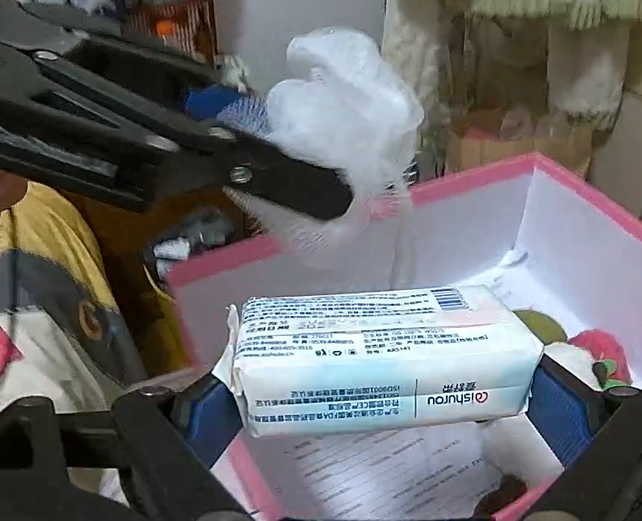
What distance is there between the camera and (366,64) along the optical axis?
7.21 inches

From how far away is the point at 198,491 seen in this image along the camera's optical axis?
67 mm

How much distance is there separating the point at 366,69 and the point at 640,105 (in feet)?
3.781

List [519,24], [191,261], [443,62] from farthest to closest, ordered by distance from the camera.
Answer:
[519,24], [443,62], [191,261]

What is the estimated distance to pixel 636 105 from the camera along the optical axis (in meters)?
1.068

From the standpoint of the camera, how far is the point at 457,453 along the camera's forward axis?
0.324 m

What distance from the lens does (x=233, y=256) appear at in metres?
0.321

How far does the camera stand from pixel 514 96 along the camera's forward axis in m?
1.306

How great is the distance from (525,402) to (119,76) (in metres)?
0.183

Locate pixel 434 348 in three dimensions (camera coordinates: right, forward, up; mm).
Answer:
(26, 126, -21)

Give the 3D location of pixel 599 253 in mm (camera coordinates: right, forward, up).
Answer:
(196, 358, 4)

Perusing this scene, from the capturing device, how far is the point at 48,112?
123mm

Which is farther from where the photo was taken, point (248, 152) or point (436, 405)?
point (248, 152)

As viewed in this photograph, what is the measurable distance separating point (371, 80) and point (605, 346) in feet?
0.856

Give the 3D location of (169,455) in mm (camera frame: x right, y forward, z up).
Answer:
(-23, 78, -29)

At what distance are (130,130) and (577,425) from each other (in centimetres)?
12.8

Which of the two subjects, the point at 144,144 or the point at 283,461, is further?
the point at 283,461

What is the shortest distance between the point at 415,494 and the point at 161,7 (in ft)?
3.799

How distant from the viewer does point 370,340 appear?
0.425 feet

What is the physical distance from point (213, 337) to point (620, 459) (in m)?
0.291

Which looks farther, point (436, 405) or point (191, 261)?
point (191, 261)

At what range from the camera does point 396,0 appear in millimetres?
872

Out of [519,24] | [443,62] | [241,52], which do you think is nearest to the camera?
[443,62]
